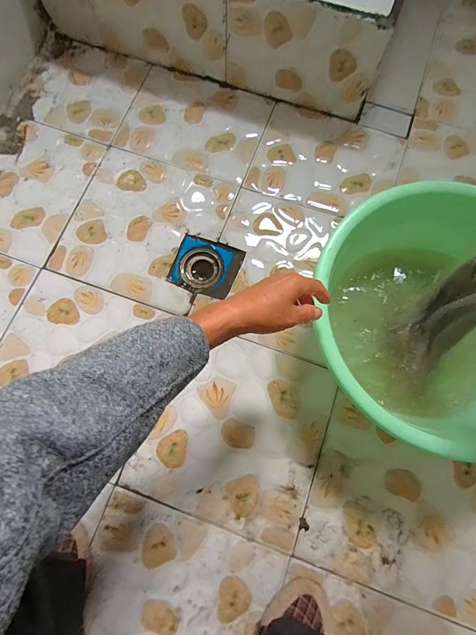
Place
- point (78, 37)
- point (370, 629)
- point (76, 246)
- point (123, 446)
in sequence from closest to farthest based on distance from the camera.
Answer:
point (123, 446) < point (370, 629) < point (76, 246) < point (78, 37)

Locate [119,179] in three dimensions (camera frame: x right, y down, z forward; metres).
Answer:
(-0.252, -0.293, 0.703)

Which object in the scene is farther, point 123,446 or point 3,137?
point 3,137

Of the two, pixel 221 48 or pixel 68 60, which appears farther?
pixel 68 60

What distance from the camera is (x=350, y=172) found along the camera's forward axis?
0.709 meters

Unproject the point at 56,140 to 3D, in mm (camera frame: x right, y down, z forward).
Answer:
(-392, -383, 718)

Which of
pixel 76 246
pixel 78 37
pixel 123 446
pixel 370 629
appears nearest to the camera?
pixel 123 446

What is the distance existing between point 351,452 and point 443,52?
3.093 feet

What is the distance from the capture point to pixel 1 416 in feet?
0.693

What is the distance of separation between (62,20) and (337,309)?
857 millimetres

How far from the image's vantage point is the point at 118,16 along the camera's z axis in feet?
2.286

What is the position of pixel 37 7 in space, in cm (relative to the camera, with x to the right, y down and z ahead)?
(-42.7, -65.9, 70.7)

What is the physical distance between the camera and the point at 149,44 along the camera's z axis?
0.728 m

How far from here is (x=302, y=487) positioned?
54.9 centimetres

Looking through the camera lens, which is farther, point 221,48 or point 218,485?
point 221,48

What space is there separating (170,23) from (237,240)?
1.498ft

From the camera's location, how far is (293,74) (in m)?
0.686

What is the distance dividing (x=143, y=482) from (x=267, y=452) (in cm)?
21.3

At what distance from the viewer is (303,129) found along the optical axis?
73.1cm

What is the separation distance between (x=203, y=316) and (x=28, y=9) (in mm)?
854

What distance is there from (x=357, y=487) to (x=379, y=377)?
187 millimetres

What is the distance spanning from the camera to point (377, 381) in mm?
561

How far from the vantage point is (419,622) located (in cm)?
50.7
